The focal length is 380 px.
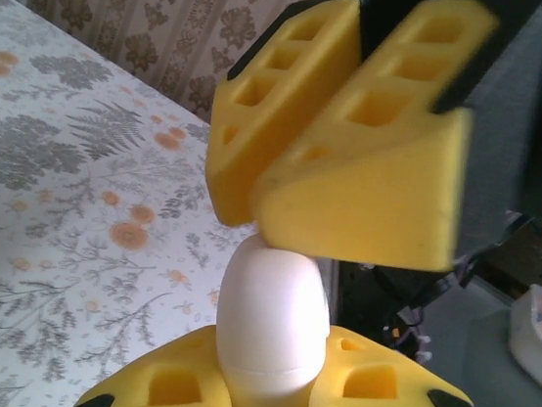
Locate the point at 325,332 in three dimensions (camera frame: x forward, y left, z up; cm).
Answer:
(7.4, -1.0, -2.5)

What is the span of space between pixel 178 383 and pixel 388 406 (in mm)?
36

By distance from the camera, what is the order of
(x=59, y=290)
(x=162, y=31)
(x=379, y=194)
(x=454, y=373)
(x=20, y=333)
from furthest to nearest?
(x=162, y=31) > (x=454, y=373) > (x=59, y=290) > (x=20, y=333) > (x=379, y=194)

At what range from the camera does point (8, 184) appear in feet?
1.194

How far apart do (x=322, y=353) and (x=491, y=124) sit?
5.0 centimetres

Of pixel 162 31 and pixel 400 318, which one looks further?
pixel 162 31

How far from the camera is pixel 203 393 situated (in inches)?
2.39

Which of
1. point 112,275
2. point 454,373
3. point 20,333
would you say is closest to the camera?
point 20,333

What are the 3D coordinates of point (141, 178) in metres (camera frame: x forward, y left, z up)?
(0.480, 0.165, 0.032)

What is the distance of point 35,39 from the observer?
1.932ft

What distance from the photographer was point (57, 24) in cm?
72.4

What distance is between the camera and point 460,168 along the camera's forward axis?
0.065 m

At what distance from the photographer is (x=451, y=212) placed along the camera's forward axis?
69 millimetres

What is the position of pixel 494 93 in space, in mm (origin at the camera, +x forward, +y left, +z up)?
(65, -38, 19)

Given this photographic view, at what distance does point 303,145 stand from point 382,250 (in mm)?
25

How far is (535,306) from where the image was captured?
696 millimetres

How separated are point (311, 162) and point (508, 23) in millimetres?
42

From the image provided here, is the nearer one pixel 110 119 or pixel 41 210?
pixel 41 210

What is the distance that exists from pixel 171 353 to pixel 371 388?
37 millimetres

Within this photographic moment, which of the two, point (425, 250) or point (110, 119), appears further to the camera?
point (110, 119)

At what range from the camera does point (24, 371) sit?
259 millimetres

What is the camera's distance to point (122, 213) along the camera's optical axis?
0.419m

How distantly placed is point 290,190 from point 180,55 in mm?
720
